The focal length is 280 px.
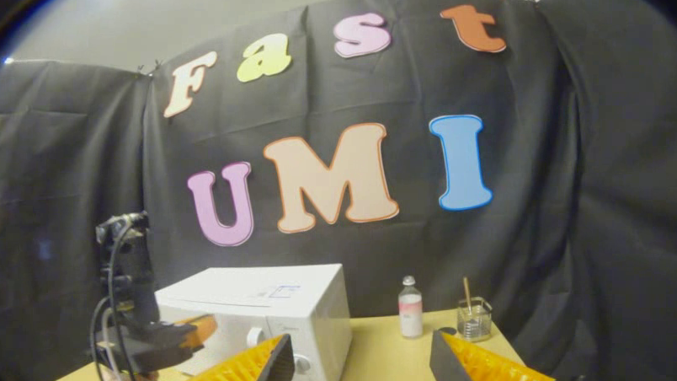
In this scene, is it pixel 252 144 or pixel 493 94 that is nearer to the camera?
pixel 493 94

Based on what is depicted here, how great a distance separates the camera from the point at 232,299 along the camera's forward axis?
1.478ft

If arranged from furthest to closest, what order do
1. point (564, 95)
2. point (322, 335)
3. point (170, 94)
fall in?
point (170, 94) > point (564, 95) > point (322, 335)

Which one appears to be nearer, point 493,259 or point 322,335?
point 322,335

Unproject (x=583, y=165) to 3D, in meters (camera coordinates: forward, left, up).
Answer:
(0.560, -0.736, 0.124)

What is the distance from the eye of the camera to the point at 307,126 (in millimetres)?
788

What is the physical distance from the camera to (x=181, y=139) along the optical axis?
914 millimetres

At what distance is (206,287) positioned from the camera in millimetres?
537

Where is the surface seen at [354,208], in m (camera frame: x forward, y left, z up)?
(0.752, -0.046, -0.057)

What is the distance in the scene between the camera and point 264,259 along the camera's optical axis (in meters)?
0.819

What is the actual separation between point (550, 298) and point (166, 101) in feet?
5.651

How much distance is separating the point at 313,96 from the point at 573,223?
0.928 meters

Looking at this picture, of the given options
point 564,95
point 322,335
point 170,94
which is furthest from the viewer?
point 170,94

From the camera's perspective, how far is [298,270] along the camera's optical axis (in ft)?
2.030

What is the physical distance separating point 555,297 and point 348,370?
718 millimetres

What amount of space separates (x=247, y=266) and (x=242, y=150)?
43.7cm

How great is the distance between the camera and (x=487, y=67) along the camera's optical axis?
661 mm

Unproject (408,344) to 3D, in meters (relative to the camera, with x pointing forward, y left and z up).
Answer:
(0.543, -0.170, -0.425)

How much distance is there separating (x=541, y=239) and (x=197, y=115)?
4.200ft

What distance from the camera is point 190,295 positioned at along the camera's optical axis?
0.480 meters

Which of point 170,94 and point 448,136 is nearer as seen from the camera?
point 448,136

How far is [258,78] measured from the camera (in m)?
0.837

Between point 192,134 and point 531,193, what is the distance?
1.166 m
